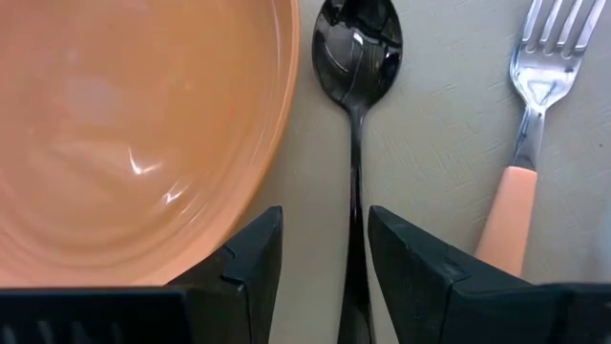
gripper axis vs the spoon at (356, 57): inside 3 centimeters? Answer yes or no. no
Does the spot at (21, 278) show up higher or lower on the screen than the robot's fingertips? The spot at (21, 278) is lower in the frame.
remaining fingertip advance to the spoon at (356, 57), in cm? It's 4.5 centimeters.
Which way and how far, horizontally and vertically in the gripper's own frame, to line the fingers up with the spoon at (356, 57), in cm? Move the gripper 1.2 centimeters to the right and 5.4 centimeters up.
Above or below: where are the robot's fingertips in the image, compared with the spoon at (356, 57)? In the image, the robot's fingertips are below the spoon at (356, 57).
